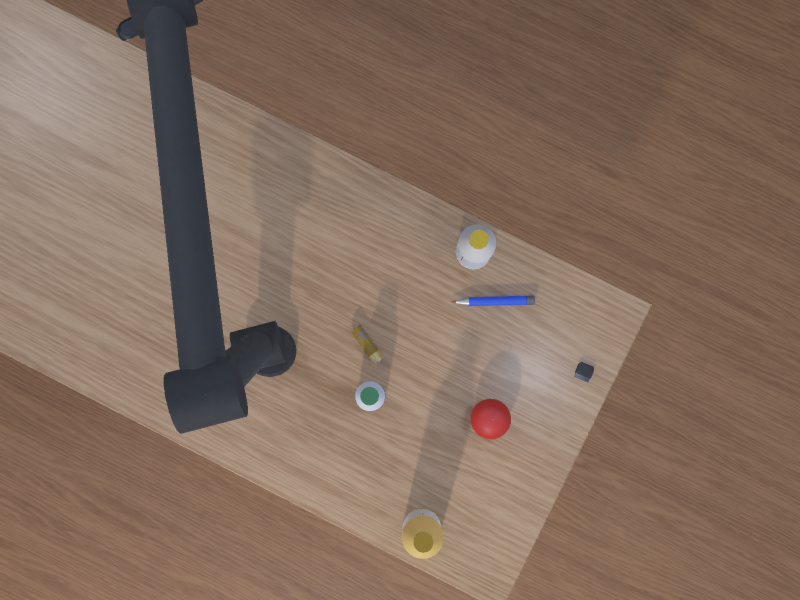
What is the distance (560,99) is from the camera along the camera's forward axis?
2.757m

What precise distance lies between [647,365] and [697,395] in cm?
14.3

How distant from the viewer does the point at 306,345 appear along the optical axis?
1.858m

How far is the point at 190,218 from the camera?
1.208m

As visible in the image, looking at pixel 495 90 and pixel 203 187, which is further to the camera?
pixel 495 90

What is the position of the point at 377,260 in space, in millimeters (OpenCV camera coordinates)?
(-39, -68, 1870)

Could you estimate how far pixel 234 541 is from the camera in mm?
2666

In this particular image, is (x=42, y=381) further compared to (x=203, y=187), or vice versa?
(x=42, y=381)

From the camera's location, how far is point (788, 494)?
2.667m

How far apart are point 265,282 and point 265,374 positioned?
0.532 ft

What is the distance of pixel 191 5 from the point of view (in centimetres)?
134.5

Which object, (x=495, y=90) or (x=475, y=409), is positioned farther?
(x=495, y=90)

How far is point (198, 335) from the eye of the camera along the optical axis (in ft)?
3.780

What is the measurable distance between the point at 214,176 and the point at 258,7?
1047 millimetres

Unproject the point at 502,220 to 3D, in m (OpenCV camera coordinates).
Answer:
(0.258, -0.200, 2.731)

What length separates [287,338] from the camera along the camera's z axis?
5.984ft

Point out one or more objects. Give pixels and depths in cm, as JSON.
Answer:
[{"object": "battery", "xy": [367, 344], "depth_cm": 183.6}]

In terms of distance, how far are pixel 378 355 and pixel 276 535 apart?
3.275ft
